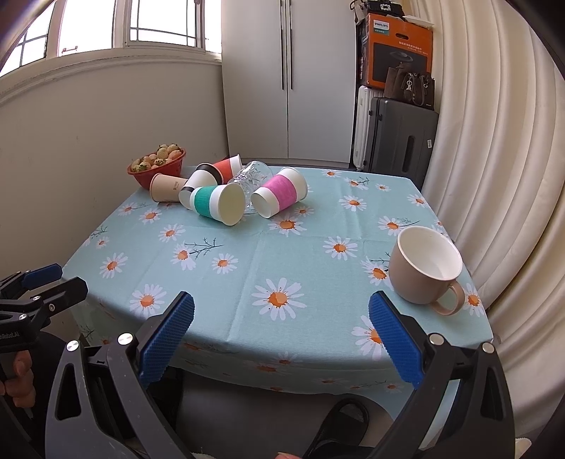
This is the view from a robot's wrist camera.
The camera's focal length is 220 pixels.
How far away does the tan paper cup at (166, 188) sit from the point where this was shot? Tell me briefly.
Close to 43.2 cm.
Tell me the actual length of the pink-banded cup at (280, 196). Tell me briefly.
around 10.9 cm
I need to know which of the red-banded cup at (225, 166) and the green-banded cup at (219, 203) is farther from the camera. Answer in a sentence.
The red-banded cup is deeper.
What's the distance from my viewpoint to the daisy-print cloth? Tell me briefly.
Roughly 33.0 cm.
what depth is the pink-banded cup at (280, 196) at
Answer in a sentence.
Its depth is about 38.1 cm.
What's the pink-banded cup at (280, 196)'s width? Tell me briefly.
Close to 6.3 cm.
